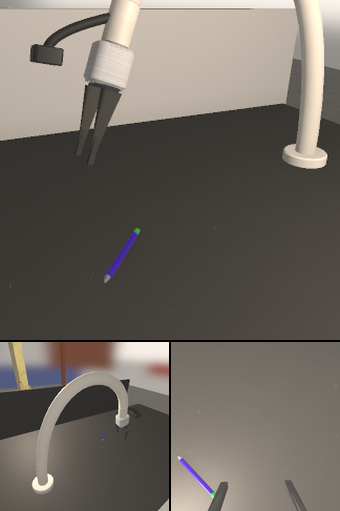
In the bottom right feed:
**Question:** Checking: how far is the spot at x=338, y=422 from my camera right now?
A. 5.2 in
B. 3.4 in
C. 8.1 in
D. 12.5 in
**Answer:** C

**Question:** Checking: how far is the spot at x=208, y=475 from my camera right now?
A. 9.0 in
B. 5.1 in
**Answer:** A

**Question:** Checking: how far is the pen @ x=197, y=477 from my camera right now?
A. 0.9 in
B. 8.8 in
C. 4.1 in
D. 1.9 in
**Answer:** B

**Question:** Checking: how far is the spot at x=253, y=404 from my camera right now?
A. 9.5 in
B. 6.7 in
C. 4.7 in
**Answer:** A

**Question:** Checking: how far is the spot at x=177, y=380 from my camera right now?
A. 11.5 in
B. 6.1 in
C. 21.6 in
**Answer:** A

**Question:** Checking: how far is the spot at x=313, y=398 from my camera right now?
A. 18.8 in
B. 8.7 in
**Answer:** B

